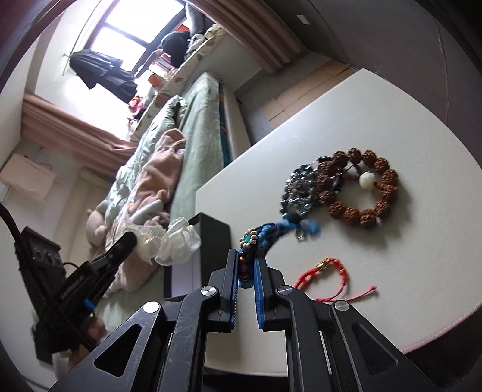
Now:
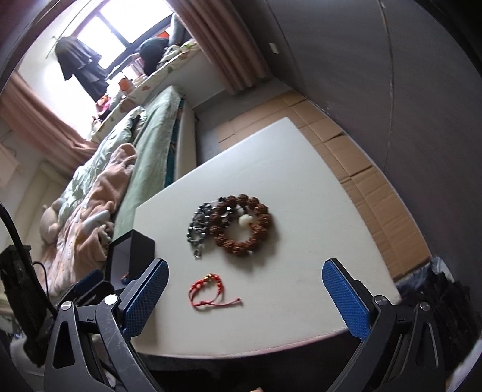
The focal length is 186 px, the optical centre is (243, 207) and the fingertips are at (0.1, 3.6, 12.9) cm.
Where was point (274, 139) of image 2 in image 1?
[359, 90]
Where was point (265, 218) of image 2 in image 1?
[393, 174]
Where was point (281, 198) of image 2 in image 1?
[397, 151]
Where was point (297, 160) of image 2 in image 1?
[397, 109]
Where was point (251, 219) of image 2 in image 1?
[374, 177]
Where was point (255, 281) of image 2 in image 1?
[393, 260]
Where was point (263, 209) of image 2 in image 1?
[385, 163]
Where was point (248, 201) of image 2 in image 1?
[363, 155]
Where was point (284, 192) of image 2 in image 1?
[399, 144]
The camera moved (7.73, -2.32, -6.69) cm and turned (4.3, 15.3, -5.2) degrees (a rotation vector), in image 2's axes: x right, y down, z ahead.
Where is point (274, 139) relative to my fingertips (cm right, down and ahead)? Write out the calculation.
In image 1: (359, 90)
Lens distortion: too large to triangulate
Estimated depth ≈ 31.9 cm
Right of the camera ≈ 5.5 cm
Down from the camera ≈ -12.3 cm
Offset = (right, down, depth) - fingertips = (5.5, -12.3, 31.9) - (0.1, 3.6, 12.9) = (5.4, -15.9, 19.0) cm
Between the fingers? no
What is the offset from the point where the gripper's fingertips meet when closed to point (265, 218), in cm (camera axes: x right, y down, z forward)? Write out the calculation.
In image 1: (393, 174)
Lens distortion: too large to triangulate
Estimated depth ≈ 23.6 cm
Right of the camera = (x - centre x) · depth / focal length = (265 - 243) · 23.6 / 186 = 2.8 cm
Down from the camera = (y - centre y) · depth / focal length = (218 - 207) · 23.6 / 186 = 1.4 cm
Offset = (right, down, depth) - fingertips = (2.8, 1.4, 23.6) - (0.1, 3.6, 12.9) = (2.7, -2.2, 10.7) cm
Between the fingers? no
